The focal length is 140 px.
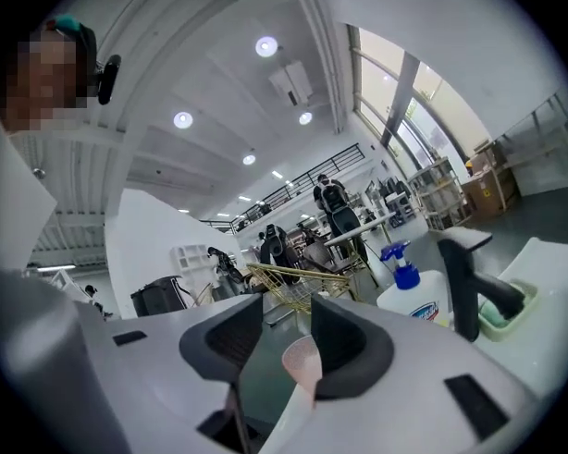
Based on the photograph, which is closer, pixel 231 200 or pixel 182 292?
pixel 182 292

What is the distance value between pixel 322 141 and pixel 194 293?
24.363ft

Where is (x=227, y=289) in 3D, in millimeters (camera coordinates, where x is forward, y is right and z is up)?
(2935, -1307, -1439)

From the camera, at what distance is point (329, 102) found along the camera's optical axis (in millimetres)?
3940

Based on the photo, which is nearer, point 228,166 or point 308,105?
point 308,105

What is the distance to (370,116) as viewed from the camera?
347.1cm

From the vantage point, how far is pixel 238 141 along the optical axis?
16.407ft

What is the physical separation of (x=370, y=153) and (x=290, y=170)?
13.298 feet

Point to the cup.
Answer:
(302, 360)

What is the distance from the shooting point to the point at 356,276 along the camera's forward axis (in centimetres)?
176.8

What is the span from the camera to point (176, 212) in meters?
3.564

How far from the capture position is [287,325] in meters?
1.297

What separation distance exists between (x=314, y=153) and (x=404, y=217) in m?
4.818

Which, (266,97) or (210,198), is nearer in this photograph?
(266,97)

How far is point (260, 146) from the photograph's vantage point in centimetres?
568.7

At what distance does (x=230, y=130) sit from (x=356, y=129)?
4816 mm

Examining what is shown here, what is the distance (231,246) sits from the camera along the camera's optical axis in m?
5.257

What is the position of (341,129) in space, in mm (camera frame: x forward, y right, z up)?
(5288, 2595, 4418)
